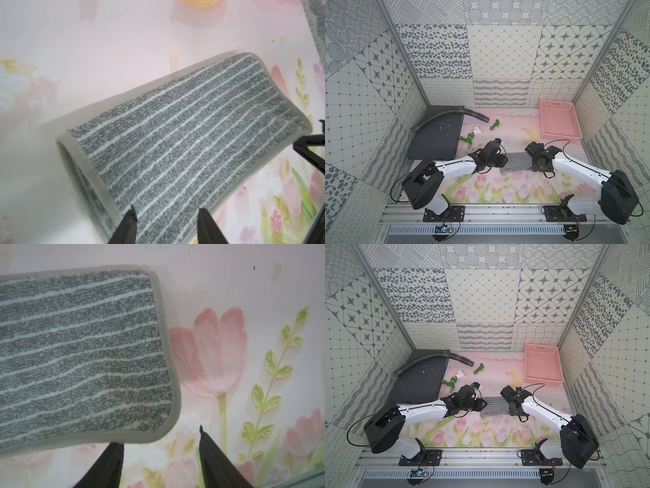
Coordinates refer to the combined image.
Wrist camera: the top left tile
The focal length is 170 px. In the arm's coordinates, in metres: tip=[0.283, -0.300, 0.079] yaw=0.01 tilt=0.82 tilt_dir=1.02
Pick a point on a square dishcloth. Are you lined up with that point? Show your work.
Square dishcloth: pixel (191, 143)
Where the gripper would land if lowered straight down: (134, 198)
Offset right in the picture ≈ 0.057 m
Offset up in the picture ≈ 0.043 m
Picture right, in the arm's axes = (cos(yaw), sin(yaw)) = (cos(0.01), sin(0.01)) = (1.000, 0.010)
Picture up, in the arm's axes = (-sin(yaw), cos(yaw)) = (-0.010, 1.000)
Move = offset right · picture right + offset up · picture up = 0.057 · (1.000, 0.010) + 0.043 · (-0.010, 1.000) = (0.057, 0.044) m
Goal = tip + move = (0.283, -0.300) + (0.057, 0.044) = (0.340, -0.256) m
Distance to move = √(0.057² + 0.044²) = 0.072 m
Lined up (within 0.02 m)? 0.072 ≥ 0.02, so no
